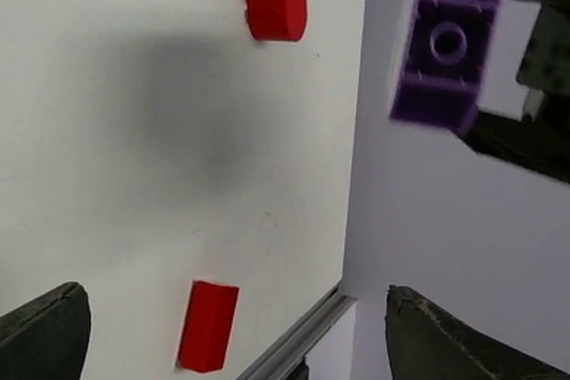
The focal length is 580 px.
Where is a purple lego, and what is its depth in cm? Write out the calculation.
Position in the image: (453, 8)
Opposite edges: (407, 37), (487, 54)
Apparent span = √((487 - 407)² + (54 - 37)²) = 82 px
Physical span ≈ 3.0 cm
Depth = focal length · physical span / apparent span = 580 · 3.0 / 82 = 21.2 cm
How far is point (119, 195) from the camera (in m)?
0.328
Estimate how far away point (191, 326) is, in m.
0.418
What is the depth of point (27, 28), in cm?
25.2
